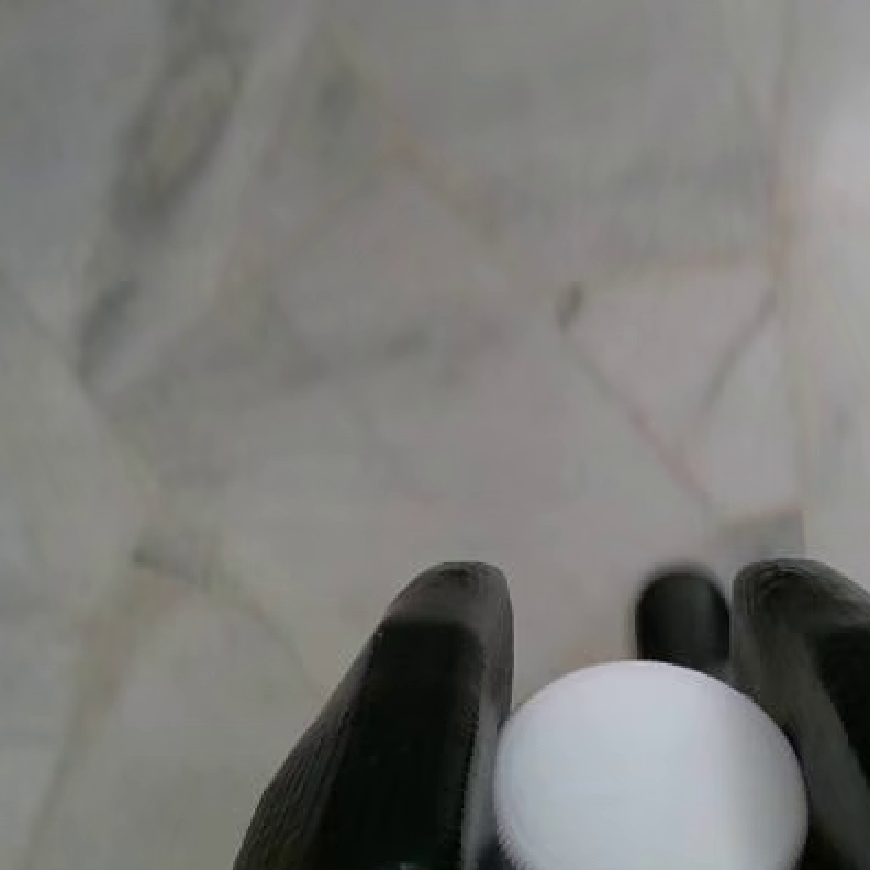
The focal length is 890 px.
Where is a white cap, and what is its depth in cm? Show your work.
Position in the image: (649, 789)
Edge pixels: (499, 841), (802, 841)
Apparent span = 802 − 499 = 303 px
Physical span ≈ 2.5 cm
Distance = focal length × physical span ÷ apparent span = 890 × 2.5 ÷ 303 = 7.3 cm
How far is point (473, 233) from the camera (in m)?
0.699
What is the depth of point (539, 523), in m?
0.671
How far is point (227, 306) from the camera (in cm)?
73.0
